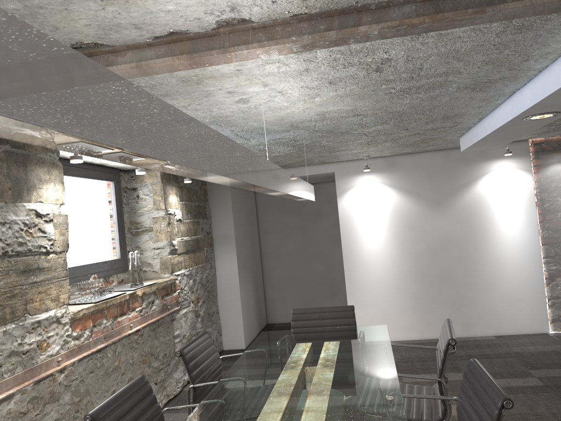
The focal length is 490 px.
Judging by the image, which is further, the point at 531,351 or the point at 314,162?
the point at 314,162

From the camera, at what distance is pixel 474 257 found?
18.0 ft

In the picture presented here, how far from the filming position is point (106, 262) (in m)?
4.21

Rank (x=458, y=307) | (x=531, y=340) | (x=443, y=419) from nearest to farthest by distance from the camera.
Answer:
1. (x=443, y=419)
2. (x=531, y=340)
3. (x=458, y=307)

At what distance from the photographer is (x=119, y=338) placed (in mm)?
3467

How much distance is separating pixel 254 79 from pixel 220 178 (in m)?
1.05

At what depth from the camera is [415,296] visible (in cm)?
561

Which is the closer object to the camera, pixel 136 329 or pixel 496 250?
pixel 136 329

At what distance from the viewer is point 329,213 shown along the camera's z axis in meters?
7.14

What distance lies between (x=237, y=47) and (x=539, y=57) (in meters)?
1.53

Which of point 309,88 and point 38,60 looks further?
point 309,88

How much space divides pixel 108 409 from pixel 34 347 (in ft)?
3.19

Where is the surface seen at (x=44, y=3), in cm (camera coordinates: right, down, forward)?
(-64, -56, 131)

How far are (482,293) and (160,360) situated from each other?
11.7 ft

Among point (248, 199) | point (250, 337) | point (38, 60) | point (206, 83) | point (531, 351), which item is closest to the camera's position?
point (38, 60)

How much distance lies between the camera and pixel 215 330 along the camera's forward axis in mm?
5773

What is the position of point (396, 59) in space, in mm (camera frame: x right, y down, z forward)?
(504, -653, 2102)

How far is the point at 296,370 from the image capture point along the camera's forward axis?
2580 millimetres

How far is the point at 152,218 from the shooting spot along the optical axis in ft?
15.5

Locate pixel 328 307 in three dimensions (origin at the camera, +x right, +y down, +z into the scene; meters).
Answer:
(0.36, 0.72, 3.63)

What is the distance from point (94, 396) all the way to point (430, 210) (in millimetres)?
3988

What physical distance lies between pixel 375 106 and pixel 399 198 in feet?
9.32

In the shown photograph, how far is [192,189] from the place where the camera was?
5480 mm
